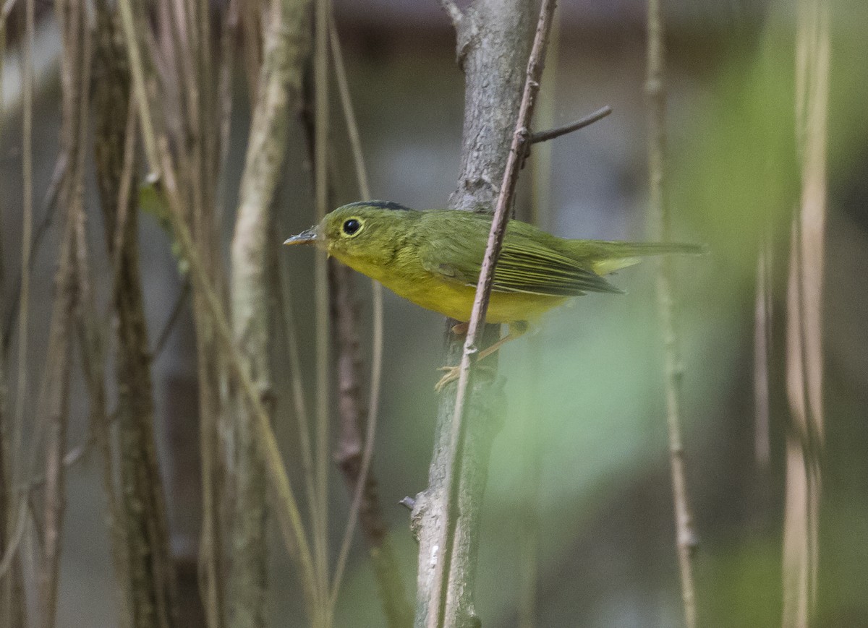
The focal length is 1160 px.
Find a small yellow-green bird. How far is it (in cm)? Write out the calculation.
Location: (457, 259)
Edge pixels: (283, 242), (700, 252)
Apparent size = sqrt((700 - 283)**2 + (252 - 242)**2) = 417 px
True size ~ 10.6 cm
Depth = focal length * true size / apparent size = 1160 * 10.6 / 417 = 29.5 cm
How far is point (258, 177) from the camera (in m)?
0.318
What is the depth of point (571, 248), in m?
0.302
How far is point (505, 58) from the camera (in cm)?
26.9
